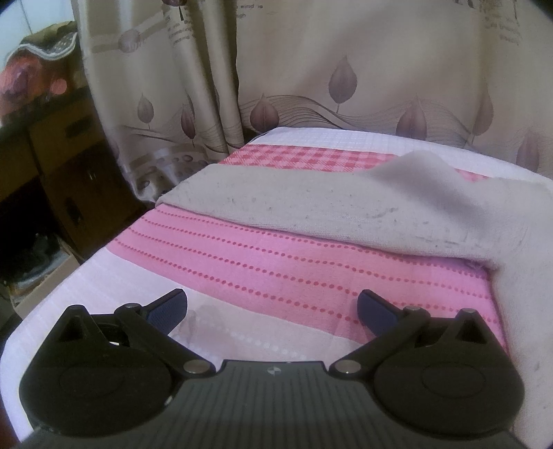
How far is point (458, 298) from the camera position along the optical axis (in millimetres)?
136

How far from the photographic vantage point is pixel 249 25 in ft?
1.105

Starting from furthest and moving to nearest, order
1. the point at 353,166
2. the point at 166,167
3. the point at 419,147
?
1. the point at 166,167
2. the point at 419,147
3. the point at 353,166

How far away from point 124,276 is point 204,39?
1.476 ft

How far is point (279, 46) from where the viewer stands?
1.218 ft

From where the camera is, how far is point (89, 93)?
1.674ft

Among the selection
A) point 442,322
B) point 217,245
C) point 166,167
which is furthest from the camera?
point 166,167

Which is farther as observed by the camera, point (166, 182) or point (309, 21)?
point (166, 182)

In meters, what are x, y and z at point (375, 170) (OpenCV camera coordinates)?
(0.110, -0.064, 0.260)

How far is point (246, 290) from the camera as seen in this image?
0.560 feet

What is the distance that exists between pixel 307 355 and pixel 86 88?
812 millimetres

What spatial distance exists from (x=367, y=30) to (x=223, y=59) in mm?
262

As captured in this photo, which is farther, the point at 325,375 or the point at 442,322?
the point at 442,322

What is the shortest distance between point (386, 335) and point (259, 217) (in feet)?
0.565

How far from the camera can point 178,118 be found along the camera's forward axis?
0.625 meters

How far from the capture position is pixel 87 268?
0.204 m

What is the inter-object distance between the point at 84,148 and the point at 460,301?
2.708ft

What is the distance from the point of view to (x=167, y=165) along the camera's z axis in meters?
0.720

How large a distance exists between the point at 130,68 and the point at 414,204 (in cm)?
76.7

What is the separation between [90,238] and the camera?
66.4 centimetres

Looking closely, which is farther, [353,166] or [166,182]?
[166,182]

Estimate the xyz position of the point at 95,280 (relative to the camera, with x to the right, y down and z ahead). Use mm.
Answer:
(-161, 46, 190)

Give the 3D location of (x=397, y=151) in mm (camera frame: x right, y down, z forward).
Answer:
(189, -119, 349)
